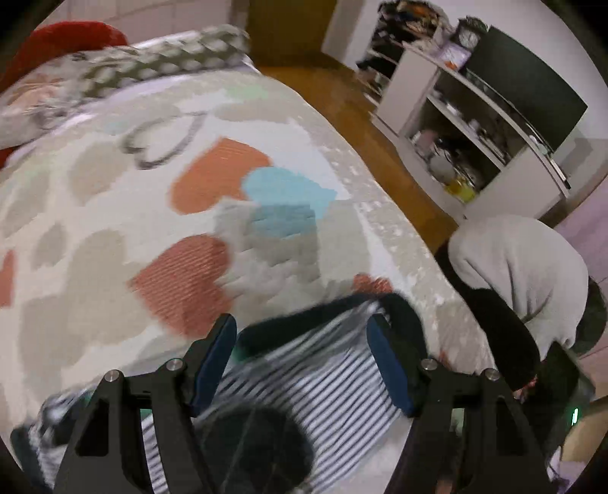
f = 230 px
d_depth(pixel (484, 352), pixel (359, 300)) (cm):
3.8
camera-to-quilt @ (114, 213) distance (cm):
18.5
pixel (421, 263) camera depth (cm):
25.0
